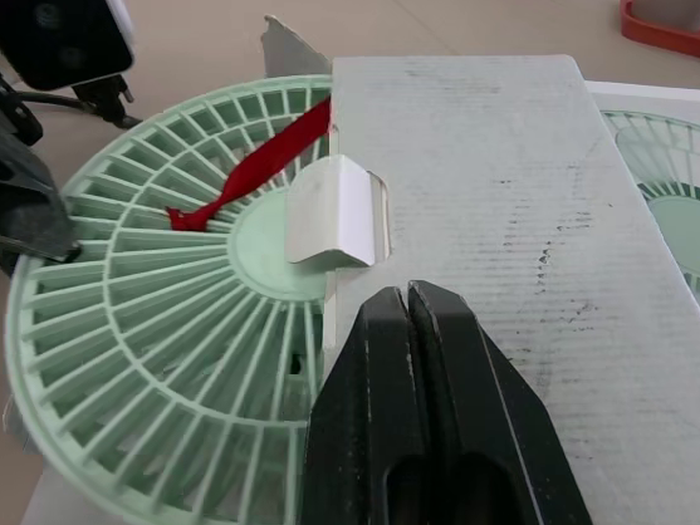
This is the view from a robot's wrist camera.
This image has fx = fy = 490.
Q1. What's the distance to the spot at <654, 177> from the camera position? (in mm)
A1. approx. 138 millimetres

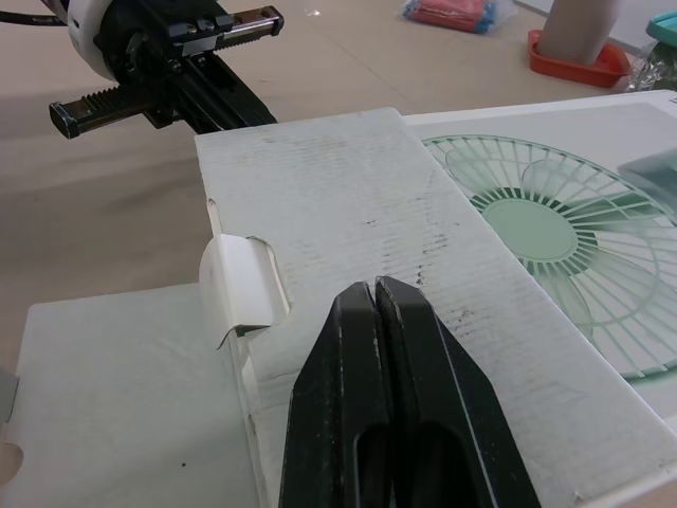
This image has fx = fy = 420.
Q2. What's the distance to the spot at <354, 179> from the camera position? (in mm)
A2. approx. 143 millimetres

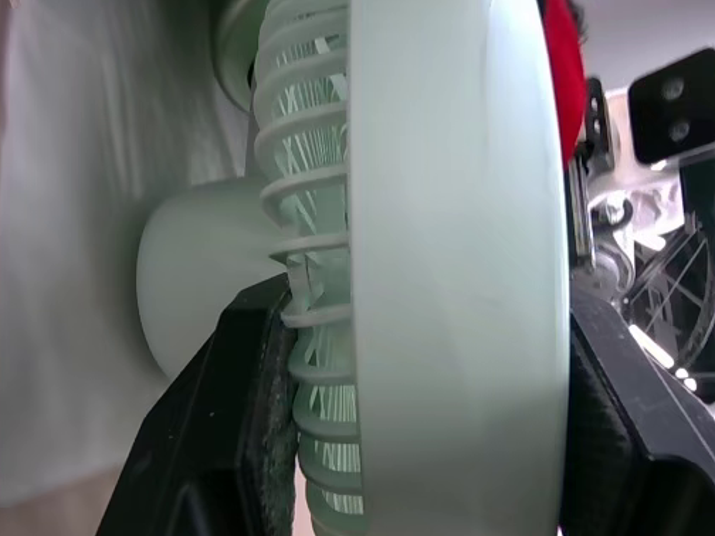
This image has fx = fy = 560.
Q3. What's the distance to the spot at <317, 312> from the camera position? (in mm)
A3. approx. 70 millimetres

